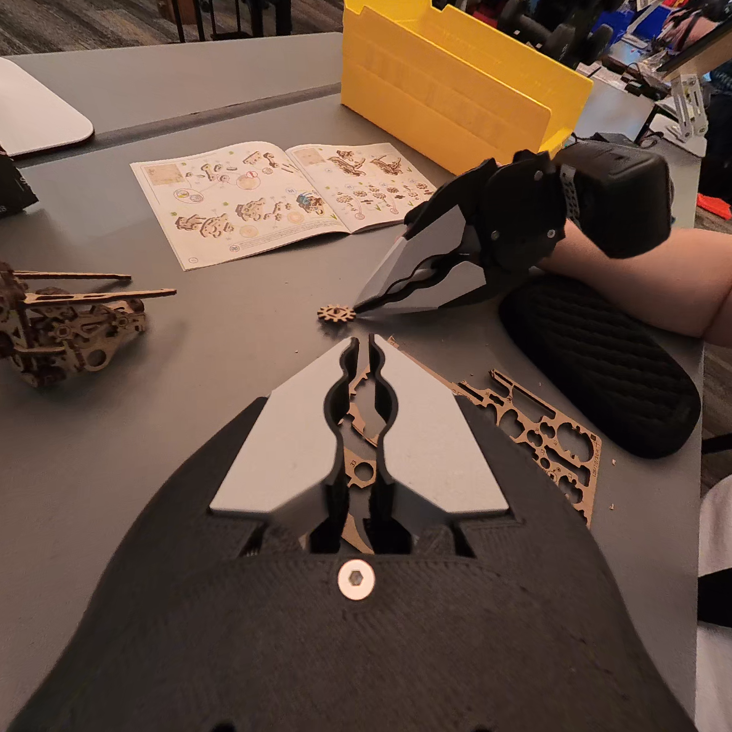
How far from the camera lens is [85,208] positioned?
24.1 centimetres

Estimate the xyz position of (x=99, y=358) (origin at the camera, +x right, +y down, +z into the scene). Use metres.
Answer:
(-0.158, -0.004, 0.183)

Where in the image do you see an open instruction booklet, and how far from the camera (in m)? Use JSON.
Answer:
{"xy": [277, 198], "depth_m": 0.288}

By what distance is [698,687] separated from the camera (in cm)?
17.8

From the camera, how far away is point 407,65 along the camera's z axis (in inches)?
14.03

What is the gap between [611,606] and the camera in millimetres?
50

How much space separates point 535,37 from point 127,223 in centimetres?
100.5

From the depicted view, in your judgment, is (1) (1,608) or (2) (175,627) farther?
(1) (1,608)

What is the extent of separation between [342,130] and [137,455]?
1.431ft

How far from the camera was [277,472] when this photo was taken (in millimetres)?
72

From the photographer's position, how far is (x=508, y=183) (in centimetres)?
20.1

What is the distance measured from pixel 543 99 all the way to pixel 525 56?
6.0 centimetres

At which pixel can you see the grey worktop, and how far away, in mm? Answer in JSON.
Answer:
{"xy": [222, 356], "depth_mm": 206}

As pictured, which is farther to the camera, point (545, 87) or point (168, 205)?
point (545, 87)

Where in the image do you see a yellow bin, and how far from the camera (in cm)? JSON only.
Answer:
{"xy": [443, 87], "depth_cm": 34.9}

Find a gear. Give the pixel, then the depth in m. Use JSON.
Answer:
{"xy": [336, 313], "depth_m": 0.239}

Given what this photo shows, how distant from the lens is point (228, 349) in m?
0.21

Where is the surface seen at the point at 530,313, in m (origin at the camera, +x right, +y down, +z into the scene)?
(0.147, -0.047, 0.275)

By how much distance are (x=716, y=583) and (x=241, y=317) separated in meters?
0.37

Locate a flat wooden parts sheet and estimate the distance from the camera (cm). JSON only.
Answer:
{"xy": [554, 431], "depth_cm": 23.3}

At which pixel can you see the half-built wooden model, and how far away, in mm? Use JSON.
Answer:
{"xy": [67, 333], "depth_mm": 155}

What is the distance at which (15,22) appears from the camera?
164.3 cm

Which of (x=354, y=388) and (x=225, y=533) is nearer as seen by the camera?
(x=225, y=533)
